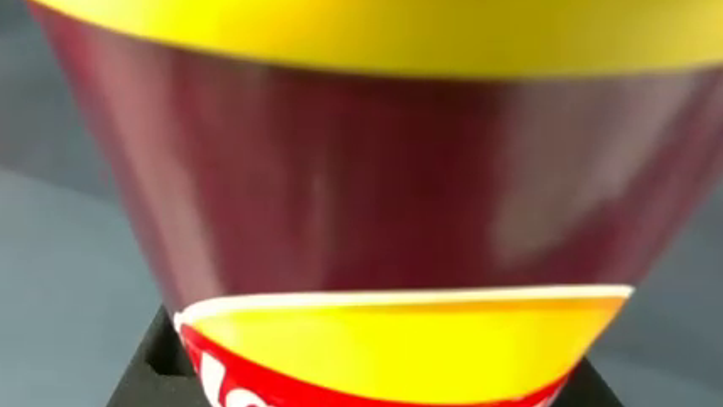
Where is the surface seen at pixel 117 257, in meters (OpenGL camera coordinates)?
(-0.113, -0.025, -0.245)

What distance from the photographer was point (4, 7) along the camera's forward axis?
14.01 inches

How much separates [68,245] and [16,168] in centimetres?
6.2

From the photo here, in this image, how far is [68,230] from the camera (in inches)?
9.86

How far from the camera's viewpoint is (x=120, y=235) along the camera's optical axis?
25.3cm

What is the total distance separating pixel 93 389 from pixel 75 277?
55 millimetres

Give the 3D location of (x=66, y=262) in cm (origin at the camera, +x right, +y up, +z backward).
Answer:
(-13.5, -2.7, -23.9)

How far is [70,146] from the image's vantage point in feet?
0.934

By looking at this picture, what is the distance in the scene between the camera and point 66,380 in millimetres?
205

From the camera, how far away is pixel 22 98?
0.303 m

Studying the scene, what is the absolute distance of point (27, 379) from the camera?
0.203 metres

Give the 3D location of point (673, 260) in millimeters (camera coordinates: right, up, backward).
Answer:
(148, -28, -283)

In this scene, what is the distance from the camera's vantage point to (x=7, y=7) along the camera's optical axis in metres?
0.356

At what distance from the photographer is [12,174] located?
0.877ft
